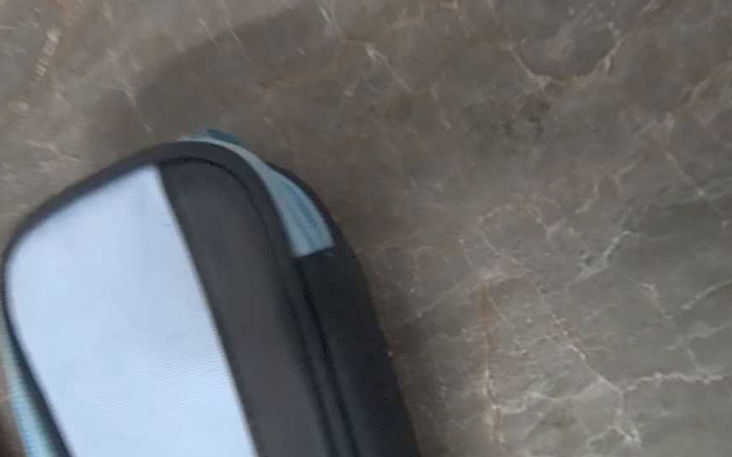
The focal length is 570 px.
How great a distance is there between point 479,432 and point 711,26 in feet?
0.38

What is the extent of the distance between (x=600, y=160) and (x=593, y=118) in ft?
0.03

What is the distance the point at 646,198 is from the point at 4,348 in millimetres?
187

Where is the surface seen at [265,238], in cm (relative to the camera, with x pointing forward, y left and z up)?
(13.5, 2.5, -0.3)

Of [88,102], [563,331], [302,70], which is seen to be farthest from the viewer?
[88,102]

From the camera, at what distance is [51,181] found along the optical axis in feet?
0.68

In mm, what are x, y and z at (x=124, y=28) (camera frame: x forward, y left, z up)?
(200, 87, 67)

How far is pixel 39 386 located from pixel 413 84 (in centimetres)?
13.9

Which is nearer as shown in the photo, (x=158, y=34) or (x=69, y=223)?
(x=69, y=223)

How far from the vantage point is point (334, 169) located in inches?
6.98

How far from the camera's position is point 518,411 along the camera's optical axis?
0.16m

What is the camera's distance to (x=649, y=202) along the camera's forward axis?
0.15 meters

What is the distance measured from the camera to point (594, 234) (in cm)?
15.7

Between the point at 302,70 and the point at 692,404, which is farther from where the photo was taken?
the point at 302,70

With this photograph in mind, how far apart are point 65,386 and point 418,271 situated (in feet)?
0.35

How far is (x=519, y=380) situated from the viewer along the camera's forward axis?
16.1 centimetres

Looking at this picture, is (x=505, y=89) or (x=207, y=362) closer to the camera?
(x=207, y=362)

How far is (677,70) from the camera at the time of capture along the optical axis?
154mm

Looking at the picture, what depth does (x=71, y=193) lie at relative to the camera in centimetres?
15.0

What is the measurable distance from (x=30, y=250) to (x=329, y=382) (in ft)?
0.31

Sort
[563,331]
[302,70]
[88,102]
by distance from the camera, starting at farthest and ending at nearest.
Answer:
[88,102], [302,70], [563,331]

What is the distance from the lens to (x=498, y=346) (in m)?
0.16

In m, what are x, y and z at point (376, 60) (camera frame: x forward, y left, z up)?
(0.174, -0.002, 0.047)
